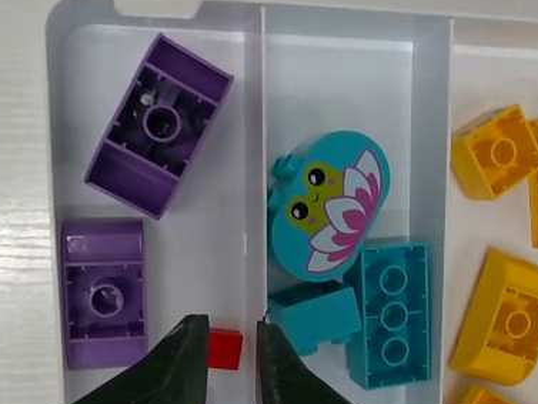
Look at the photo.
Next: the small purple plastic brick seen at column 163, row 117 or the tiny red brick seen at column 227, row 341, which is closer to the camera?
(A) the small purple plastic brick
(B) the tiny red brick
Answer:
A
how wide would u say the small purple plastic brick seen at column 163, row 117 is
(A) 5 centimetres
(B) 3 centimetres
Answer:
B
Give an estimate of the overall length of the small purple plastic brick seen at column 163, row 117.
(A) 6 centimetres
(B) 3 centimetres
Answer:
A
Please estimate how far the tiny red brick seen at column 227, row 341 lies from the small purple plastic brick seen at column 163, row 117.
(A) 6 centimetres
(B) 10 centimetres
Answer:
B
